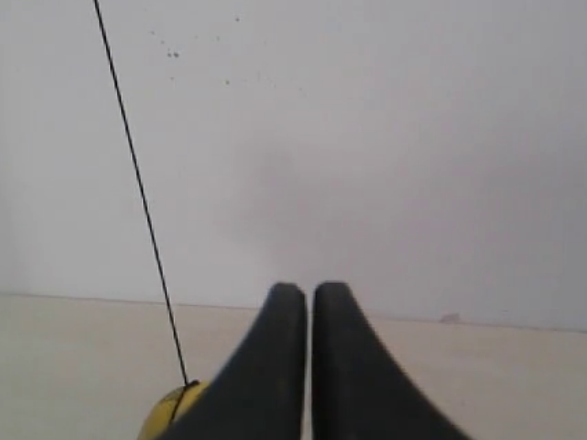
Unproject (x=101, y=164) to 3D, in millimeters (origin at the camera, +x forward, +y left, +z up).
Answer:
(839, 235, 68)

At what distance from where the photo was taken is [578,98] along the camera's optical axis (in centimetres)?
57.1

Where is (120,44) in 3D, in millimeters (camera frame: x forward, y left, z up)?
(748, 192, 195)

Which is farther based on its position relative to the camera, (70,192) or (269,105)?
(70,192)

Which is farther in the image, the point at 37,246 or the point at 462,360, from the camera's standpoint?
the point at 37,246

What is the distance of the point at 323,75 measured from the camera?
66.1 centimetres

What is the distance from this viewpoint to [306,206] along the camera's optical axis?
2.427 ft

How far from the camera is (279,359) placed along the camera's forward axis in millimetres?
91

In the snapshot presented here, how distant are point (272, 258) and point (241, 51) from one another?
9.53 inches

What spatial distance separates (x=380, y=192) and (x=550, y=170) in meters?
0.167

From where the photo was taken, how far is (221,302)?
0.853m

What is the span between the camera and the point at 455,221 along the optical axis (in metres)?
0.669

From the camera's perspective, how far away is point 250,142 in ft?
2.408

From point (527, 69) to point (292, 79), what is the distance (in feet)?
0.747

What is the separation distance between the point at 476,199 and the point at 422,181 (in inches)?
2.13

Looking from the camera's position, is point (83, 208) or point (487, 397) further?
point (83, 208)

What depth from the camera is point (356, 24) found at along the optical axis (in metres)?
0.624
